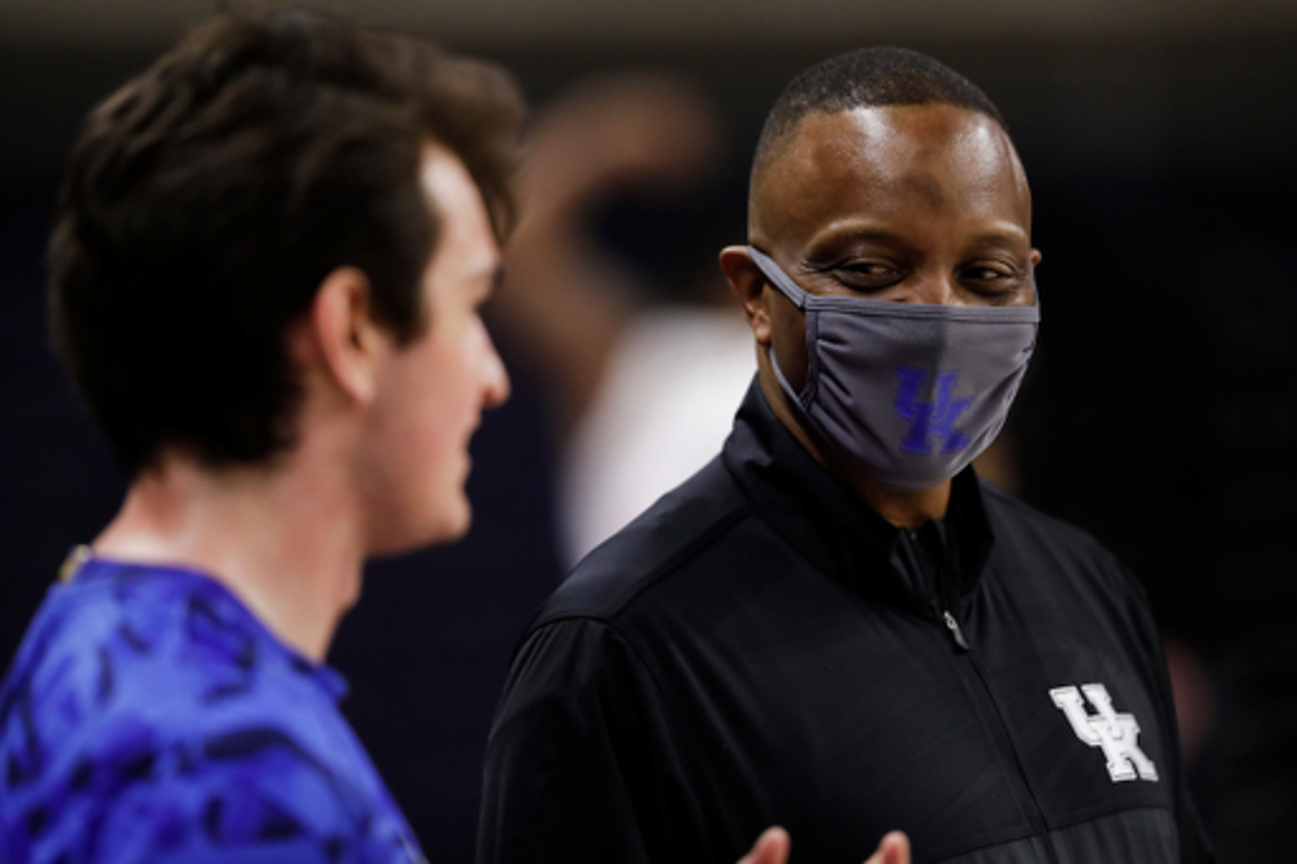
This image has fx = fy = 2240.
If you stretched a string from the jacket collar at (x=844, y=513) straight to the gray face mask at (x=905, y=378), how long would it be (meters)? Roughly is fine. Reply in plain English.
From the jacket collar at (x=844, y=513) to the gray face mask at (x=905, y=378) it is 0.08 m.
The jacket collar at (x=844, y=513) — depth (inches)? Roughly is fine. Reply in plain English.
The jacket collar at (x=844, y=513) has a depth from the camera of 48 in.
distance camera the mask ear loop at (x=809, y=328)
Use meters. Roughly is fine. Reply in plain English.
Along the camera's viewing axis, the mask ear loop at (x=809, y=328) is 1.23 m out.
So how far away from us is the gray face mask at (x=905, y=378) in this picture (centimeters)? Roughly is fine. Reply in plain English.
Along the camera's viewing axis, the gray face mask at (x=905, y=378) is 122 cm out.
